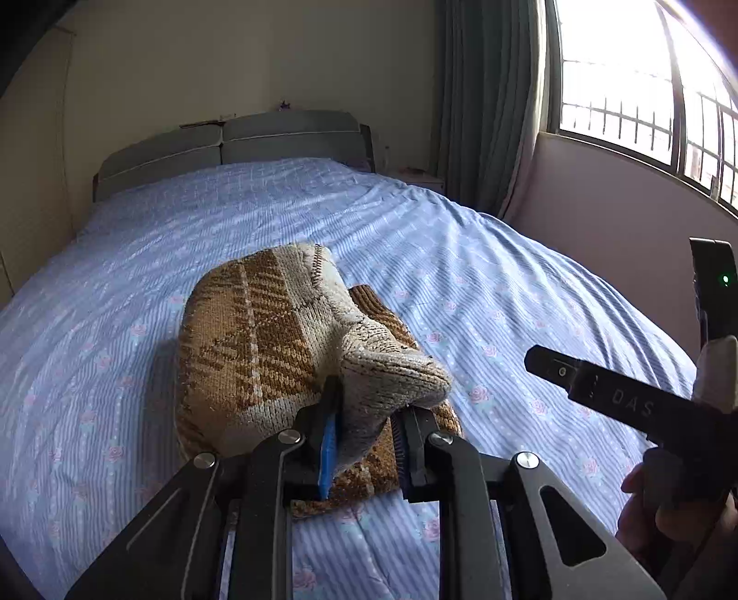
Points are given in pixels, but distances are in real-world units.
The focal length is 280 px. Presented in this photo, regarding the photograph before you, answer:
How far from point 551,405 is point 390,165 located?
7.131ft

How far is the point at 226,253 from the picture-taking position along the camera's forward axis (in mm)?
480

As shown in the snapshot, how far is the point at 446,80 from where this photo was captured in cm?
146.0

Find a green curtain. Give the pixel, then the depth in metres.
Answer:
(485,101), 1.271 metres

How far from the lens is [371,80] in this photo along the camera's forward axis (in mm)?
1574

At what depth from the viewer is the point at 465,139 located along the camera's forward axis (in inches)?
60.72

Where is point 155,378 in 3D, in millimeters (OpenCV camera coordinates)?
(-222, 69, 234)

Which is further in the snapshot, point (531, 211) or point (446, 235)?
point (531, 211)

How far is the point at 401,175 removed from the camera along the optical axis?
196.2 cm

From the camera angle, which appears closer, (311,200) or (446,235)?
(446,235)

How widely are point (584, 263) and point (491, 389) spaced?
1.34m

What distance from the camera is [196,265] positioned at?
43.4 centimetres

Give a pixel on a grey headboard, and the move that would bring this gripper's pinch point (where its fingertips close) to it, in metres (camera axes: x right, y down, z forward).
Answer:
[221,143], offset (-0.861, -1.058, 1.191)

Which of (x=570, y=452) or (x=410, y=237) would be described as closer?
(x=570, y=452)

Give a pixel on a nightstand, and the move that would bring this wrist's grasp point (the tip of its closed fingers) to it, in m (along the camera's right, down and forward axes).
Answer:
[419,177], offset (0.418, -1.061, 1.818)

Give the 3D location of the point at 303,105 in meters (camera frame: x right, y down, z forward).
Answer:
(-0.429, -1.447, 1.557)

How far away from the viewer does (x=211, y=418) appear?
0.345ft

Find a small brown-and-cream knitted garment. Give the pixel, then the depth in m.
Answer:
[258, 341], 0.126 m

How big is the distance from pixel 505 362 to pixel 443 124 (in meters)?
2.06

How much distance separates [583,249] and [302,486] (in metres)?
1.56

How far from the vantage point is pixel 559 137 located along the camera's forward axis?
1.00 m

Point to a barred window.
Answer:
(646,93)
